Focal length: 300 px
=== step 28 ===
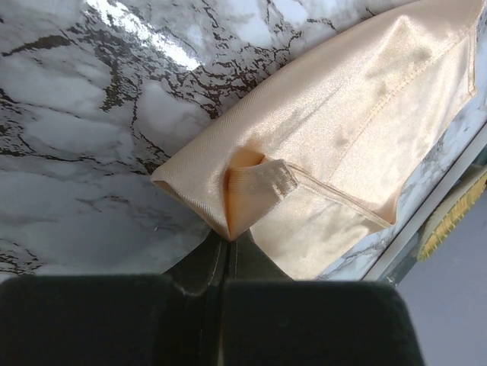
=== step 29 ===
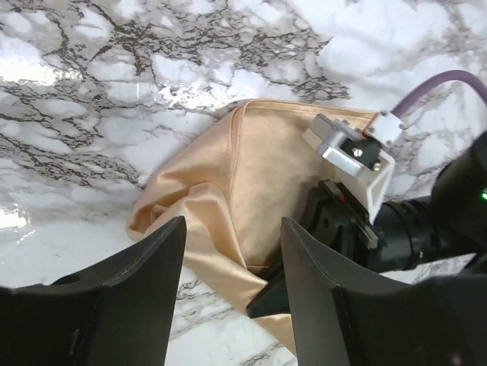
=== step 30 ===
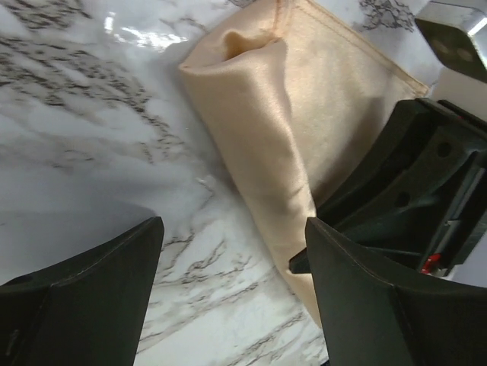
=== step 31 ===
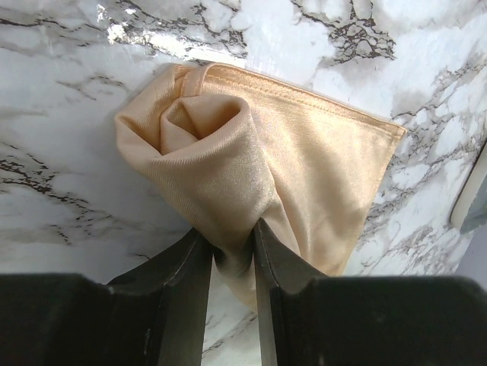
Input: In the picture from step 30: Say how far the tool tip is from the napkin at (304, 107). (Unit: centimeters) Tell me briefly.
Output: About 8.6 centimeters.
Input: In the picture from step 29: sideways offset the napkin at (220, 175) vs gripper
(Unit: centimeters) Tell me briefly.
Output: Best guess: 1.3 centimeters left.
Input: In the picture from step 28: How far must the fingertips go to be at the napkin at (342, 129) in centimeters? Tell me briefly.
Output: Approximately 9.3 centimeters.
